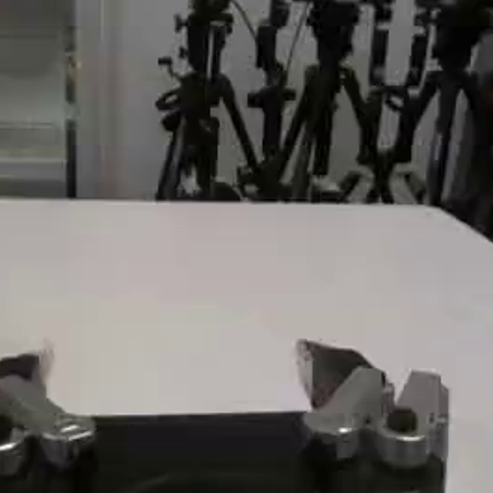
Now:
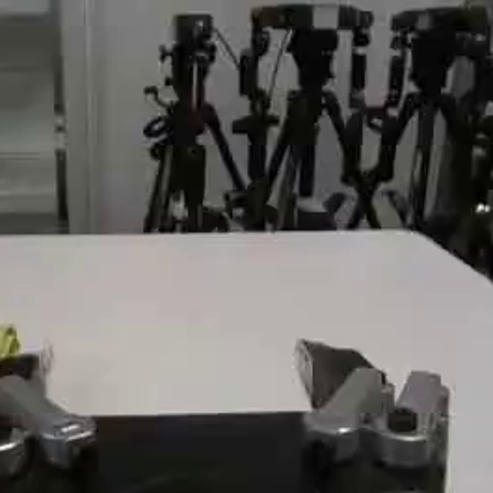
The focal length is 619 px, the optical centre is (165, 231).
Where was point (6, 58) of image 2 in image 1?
[19, 25]
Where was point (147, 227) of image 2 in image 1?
[158, 200]
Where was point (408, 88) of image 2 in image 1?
[430, 66]
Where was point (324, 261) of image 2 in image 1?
[342, 237]
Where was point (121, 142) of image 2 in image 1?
[134, 115]
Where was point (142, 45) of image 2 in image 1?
[158, 16]
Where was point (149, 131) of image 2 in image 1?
[162, 104]
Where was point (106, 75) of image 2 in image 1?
[121, 46]
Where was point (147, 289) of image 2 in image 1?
[157, 259]
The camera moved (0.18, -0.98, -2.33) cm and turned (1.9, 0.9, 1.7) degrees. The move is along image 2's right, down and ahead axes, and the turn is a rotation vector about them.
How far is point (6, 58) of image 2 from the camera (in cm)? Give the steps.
Match in image 1: (19, 25)
Lens distortion: small
Corrected for the turn = (19, 25) rotated by (-1.9, -0.9, -1.7) degrees = (5, 51)
Disparity in y = 51 - 58 = -7 px, too small to triangulate
Estimated depth: about 146.7 cm
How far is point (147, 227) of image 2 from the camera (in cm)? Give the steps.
Match in image 1: (158, 200)
Lens distortion: small
Corrected for the turn = (158, 200) rotated by (-1.9, -0.9, -1.7) degrees = (148, 221)
Disparity in y = 221 - 227 = -6 px, too small to triangulate
Estimated depth: about 152.1 cm
